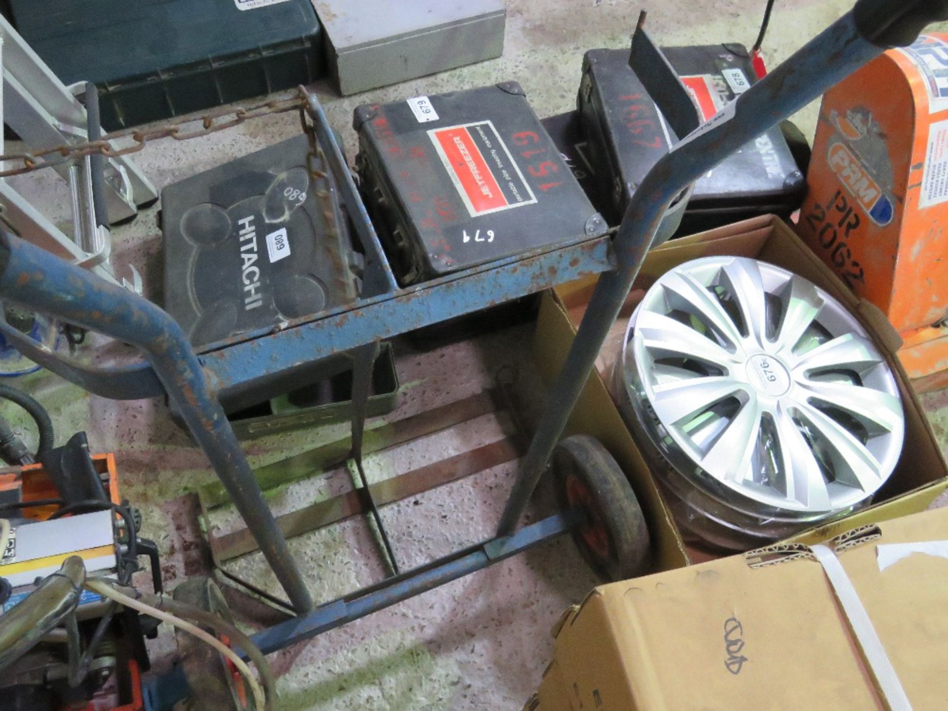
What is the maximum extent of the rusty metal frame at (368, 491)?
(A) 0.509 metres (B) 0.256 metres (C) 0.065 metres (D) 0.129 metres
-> A
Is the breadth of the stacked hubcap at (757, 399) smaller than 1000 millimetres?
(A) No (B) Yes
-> B
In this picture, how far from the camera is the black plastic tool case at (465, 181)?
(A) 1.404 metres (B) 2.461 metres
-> A
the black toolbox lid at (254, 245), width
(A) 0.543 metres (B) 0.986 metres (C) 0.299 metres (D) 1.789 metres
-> C
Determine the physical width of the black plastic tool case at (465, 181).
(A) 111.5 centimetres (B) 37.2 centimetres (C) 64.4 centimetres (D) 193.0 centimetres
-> B
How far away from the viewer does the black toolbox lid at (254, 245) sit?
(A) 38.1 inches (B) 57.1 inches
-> B
